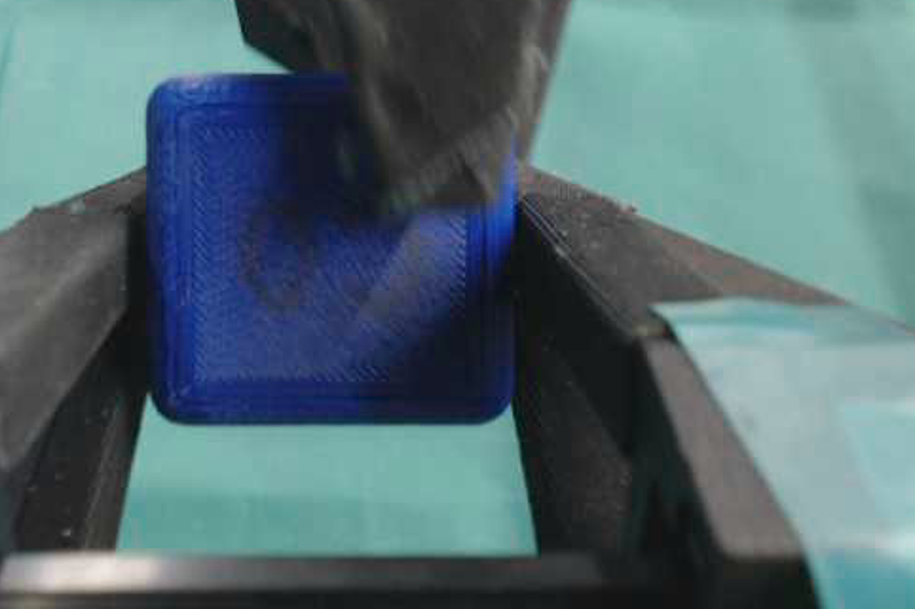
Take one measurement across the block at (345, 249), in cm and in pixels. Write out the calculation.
Real span ≈ 4.1 cm
Edges: (149, 249), (507, 249)
Apparent span = 507 − 149 = 358 px
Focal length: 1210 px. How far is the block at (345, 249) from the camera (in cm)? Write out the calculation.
Depth = focal length × real span ÷ apparent span = 1210 × 4.1 ÷ 358 = 13.9 cm
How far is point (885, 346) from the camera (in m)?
0.096
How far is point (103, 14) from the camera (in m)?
0.596
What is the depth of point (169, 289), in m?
0.137
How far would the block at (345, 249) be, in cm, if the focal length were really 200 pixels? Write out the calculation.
Depth = focal length × real span ÷ apparent span = 200 × 4.1 ÷ 358 = 2.3 cm
